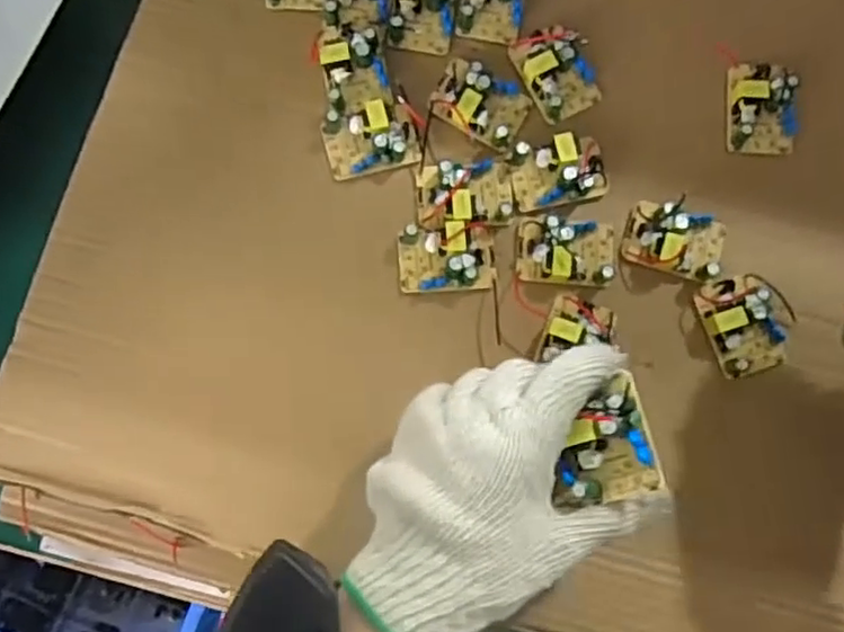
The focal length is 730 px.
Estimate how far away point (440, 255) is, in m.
0.381
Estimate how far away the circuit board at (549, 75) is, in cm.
41.1
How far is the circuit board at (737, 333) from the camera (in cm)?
38.6
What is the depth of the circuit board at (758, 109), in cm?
40.4
